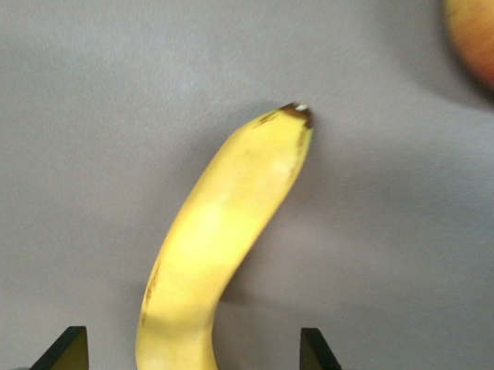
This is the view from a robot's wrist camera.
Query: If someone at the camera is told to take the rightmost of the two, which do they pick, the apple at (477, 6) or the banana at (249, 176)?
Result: The apple.
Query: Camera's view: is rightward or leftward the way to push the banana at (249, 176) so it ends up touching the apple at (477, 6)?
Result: Rightward.
